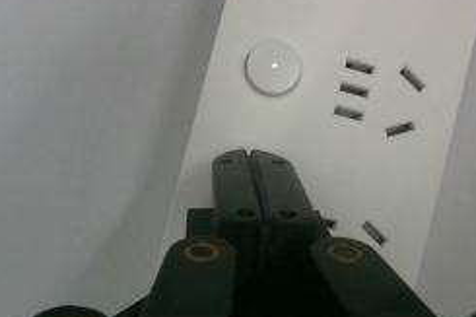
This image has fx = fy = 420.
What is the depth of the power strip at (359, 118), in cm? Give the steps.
True span ≈ 6.7 cm
Edges: (205, 81), (449, 140)
Span in the image = √((449 − 205)² + (140 − 81)²) = 251 px
Distance = focal length × true span / span in the image = 420 × 6.7 / 251 = 11.2 cm
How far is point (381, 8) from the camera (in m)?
0.113
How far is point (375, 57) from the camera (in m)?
0.113
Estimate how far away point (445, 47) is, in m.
0.113
